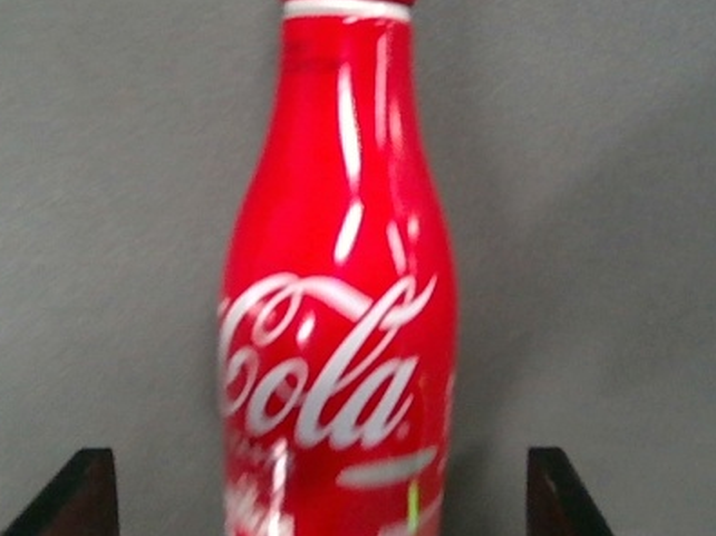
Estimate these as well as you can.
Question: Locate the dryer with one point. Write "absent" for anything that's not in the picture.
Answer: absent

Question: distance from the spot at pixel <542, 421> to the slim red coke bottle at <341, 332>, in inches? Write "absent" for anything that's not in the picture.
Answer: They're about 3.4 in apart.

